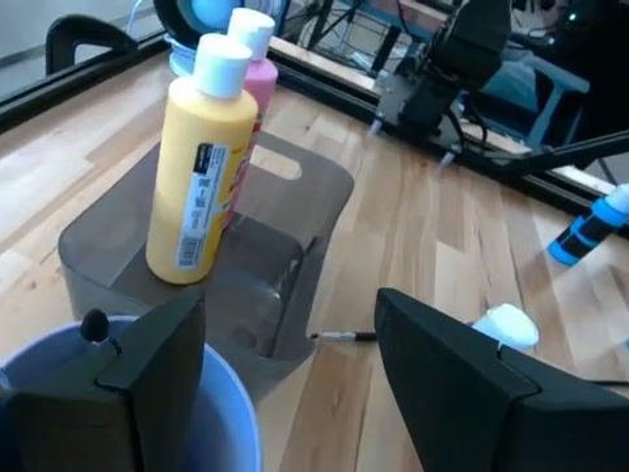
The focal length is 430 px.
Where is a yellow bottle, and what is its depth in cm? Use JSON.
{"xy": [211, 109], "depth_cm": 22.0}
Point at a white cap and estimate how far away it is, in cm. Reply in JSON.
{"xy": [252, 24], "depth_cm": 25.7}
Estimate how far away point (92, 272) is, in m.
0.295
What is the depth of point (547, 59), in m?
1.568
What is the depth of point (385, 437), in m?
0.274
